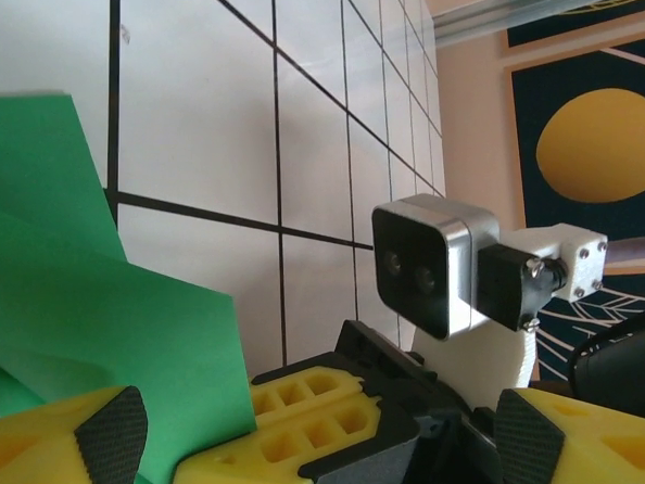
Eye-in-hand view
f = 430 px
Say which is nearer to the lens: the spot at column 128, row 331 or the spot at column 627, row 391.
The spot at column 128, row 331
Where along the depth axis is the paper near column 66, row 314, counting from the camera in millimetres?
96 millimeters
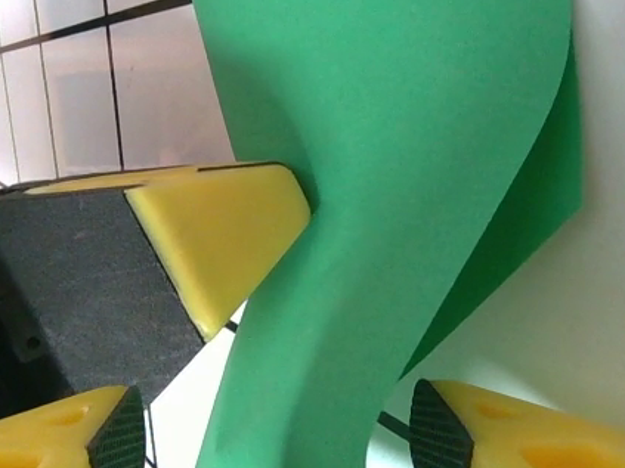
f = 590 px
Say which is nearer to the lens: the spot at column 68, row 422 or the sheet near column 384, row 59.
The spot at column 68, row 422
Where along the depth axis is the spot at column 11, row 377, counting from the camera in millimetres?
126 millimeters
